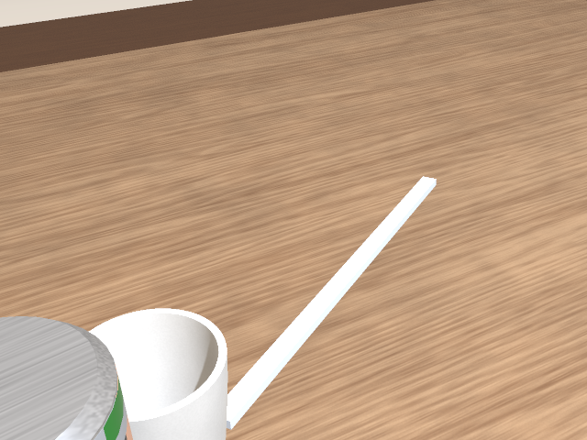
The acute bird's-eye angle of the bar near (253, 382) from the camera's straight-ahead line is 32°.
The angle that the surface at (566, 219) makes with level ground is 0°.
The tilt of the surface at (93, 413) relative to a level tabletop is 45°.
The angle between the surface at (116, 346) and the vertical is 5°.
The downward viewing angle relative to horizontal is 29°.
